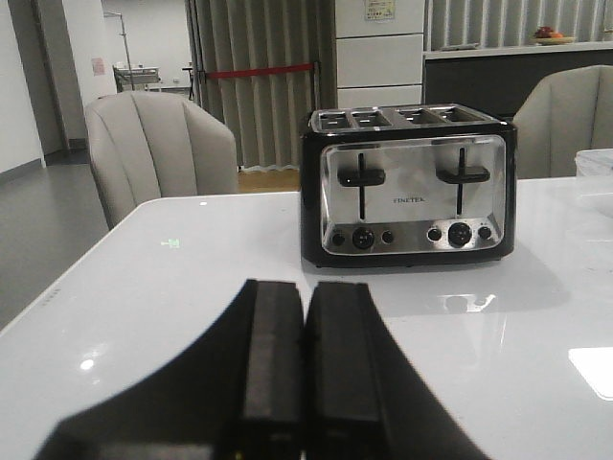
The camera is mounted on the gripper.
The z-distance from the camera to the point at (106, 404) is 2.6 inches.
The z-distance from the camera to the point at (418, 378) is 3.3 inches.
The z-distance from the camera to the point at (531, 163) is 66.5 inches.
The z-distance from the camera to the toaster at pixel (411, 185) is 21.5 inches.
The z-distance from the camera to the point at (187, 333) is 18.7 inches.
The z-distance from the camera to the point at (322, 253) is 22.6 inches.
